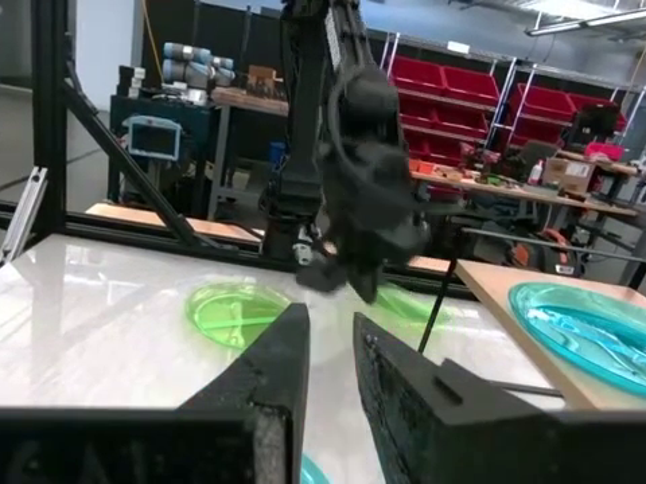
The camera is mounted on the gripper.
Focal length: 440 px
(1) Which of pixel x=544, y=116 and pixel x=541, y=186 is the camera farther from? Answer in a sentence.
Solution: Seen from the camera, of pixel x=544, y=116 and pixel x=541, y=186 the further one is pixel x=544, y=116.
(2) Between pixel x=280, y=92 and pixel x=478, y=127, which is further from where the shot was taken? Answer in a sentence.
Solution: Of pixel x=478, y=127 and pixel x=280, y=92, the one with the larger depth is pixel x=478, y=127.
(3) Tell me how far into the scene pixel x=385, y=422 sits, measured from the camera. Answer in a sentence.
Solution: Measured from the camera, pixel x=385, y=422 is 0.08 m away.
(4) Length of the straight line joining pixel x=541, y=186 and pixel x=509, y=145? Answer in a sentence.
Solution: Measured point to point, pixel x=541, y=186 and pixel x=509, y=145 are 0.59 m apart.
